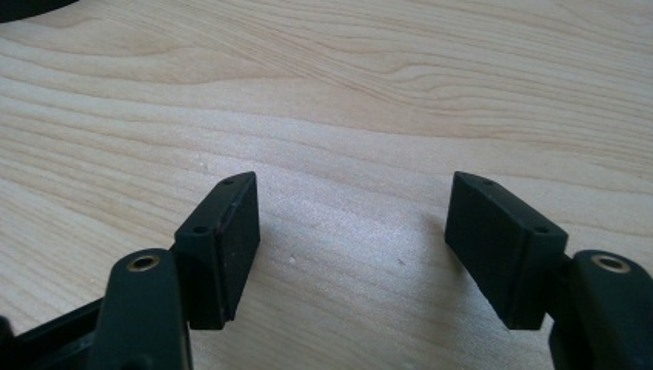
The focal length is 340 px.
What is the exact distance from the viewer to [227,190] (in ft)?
0.267

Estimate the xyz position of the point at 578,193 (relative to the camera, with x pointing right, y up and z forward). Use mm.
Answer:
(87, -3, 114)

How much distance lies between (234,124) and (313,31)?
61mm

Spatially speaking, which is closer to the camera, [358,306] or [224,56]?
[358,306]

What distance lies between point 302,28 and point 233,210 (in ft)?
0.373

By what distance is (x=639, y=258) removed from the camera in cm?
10.4

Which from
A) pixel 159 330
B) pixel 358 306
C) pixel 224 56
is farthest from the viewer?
pixel 224 56

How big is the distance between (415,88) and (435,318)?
3.47 inches

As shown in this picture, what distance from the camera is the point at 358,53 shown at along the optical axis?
147mm

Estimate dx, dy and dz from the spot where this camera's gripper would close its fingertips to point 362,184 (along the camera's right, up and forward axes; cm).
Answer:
(0.4, 0.7, 0.4)

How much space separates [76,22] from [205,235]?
0.161 meters

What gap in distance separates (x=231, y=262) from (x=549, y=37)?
16.9cm

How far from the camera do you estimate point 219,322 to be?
0.222 feet

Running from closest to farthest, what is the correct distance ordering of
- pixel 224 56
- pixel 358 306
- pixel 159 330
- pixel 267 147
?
pixel 159 330, pixel 358 306, pixel 267 147, pixel 224 56

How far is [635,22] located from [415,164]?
0.137 m

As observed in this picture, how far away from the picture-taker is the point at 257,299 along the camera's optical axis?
9.8 cm

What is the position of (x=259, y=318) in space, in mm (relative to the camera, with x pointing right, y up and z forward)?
(-19, -38, 96)

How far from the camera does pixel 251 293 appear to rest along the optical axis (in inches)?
3.89

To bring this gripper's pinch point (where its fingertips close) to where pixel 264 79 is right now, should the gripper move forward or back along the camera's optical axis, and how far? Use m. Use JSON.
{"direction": "forward", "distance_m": 0.027}

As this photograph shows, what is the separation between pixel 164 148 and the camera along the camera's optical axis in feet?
0.405

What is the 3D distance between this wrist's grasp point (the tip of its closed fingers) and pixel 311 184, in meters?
0.016

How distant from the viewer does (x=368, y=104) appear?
13.3 cm

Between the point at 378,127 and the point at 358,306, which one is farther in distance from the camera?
the point at 378,127

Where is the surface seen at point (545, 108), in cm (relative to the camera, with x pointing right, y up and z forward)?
(8.7, 3.0, 13.2)

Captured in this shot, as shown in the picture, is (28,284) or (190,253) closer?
(190,253)

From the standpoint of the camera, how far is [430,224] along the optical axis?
109 mm

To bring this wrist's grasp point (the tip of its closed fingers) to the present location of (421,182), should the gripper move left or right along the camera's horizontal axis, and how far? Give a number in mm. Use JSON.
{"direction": "right", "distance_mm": 24}
